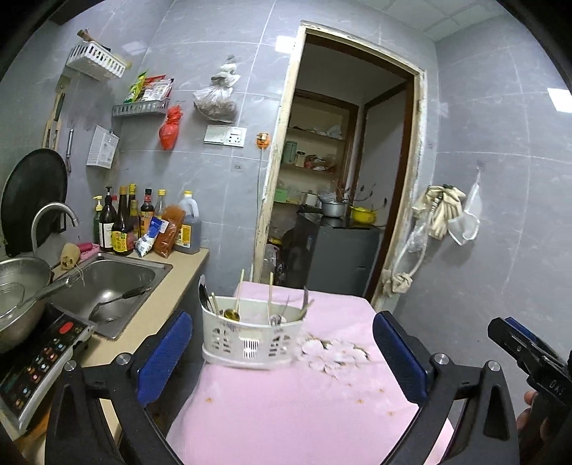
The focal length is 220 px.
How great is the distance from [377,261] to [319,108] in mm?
1779

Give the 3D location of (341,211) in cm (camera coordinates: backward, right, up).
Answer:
(-168.1, 46.3, 29.3)

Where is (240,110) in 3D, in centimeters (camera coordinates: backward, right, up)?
(-79.1, -17.8, 58.9)

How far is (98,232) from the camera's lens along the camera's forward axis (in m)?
0.68

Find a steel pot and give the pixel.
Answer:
(18, 293)

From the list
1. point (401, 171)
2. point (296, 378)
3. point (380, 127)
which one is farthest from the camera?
point (380, 127)

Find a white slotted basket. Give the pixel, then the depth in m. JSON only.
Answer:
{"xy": [247, 340], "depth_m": 0.361}

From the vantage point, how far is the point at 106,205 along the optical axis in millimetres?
658

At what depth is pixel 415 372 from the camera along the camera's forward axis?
2.44 inches

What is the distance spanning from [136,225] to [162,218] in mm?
133

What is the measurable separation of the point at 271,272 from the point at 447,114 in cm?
183.2

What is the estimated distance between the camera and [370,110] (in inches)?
67.90

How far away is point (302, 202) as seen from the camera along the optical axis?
2204 mm

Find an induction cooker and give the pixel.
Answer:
[32, 365]

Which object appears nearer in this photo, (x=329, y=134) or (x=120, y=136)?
(x=120, y=136)

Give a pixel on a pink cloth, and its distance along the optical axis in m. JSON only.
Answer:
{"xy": [286, 404], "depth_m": 0.318}

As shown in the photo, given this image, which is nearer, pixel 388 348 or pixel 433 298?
pixel 388 348

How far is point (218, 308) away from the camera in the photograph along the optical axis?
0.40m

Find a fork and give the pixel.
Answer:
(306, 304)

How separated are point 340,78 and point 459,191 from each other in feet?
6.09

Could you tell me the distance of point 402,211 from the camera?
41.20 inches

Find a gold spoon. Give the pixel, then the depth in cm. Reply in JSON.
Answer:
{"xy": [231, 315], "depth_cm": 35.0}

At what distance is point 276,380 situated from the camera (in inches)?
14.69
